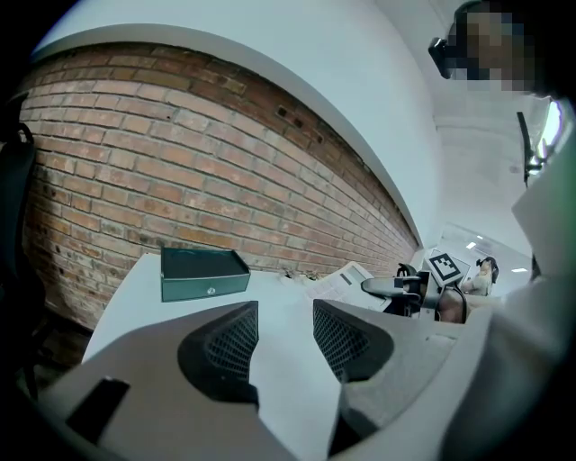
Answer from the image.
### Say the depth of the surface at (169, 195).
35.7 centimetres

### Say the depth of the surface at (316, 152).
55.0 centimetres

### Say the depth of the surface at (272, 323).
33.8 centimetres

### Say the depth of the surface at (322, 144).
54.9 centimetres

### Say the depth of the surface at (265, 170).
48.1 centimetres

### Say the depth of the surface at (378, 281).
22.5 centimetres

